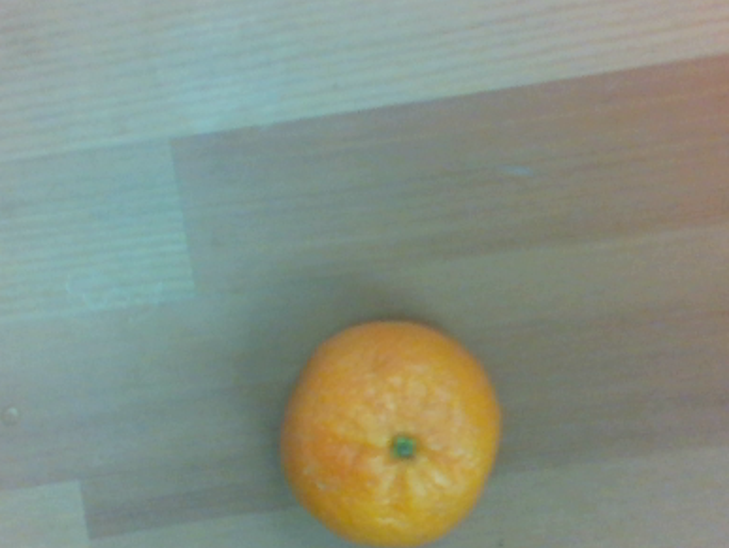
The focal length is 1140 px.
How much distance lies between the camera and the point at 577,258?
28.6 centimetres

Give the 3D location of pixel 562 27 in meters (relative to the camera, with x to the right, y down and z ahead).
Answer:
(0.048, -0.060, 0.286)

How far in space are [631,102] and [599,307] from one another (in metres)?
0.05

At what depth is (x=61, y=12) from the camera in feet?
0.91

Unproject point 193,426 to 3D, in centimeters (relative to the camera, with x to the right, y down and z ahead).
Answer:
(-4.2, 3.8, 27.9)

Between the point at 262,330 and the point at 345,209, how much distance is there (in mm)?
36

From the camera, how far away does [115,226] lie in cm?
27.7

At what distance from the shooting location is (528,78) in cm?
28.5

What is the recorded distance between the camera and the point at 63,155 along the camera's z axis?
0.28 meters

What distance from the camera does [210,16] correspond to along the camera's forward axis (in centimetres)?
27.9

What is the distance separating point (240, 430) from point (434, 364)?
5.4cm

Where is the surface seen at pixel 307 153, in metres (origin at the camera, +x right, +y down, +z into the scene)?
(-0.014, -0.030, 0.281)

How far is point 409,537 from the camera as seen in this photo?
0.26 meters

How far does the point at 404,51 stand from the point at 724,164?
0.08 m

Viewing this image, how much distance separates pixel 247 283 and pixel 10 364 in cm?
6.2

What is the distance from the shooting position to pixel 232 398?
11.00 inches

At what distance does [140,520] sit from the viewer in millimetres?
278

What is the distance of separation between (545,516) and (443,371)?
0.05m
